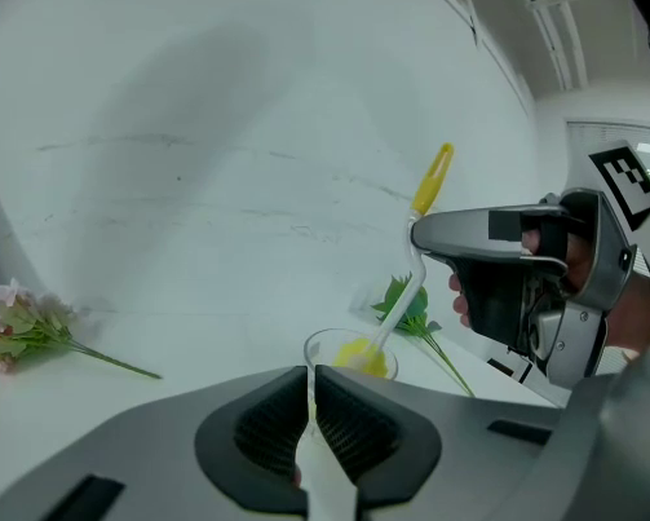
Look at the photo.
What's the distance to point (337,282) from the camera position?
about 0.464 m
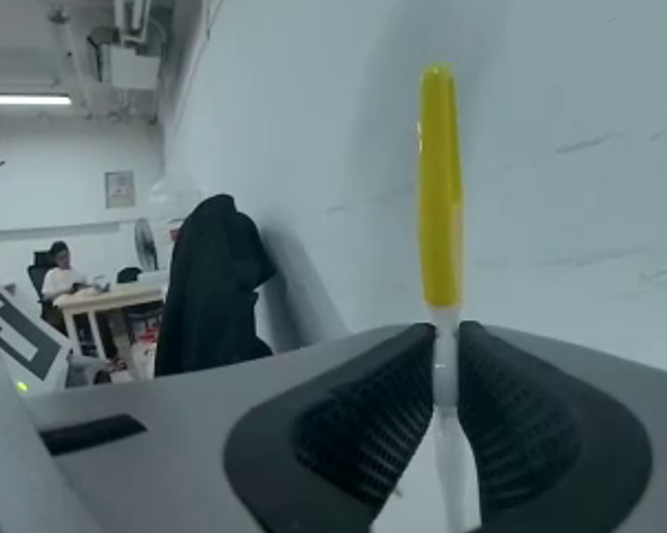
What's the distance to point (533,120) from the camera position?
about 0.270 m
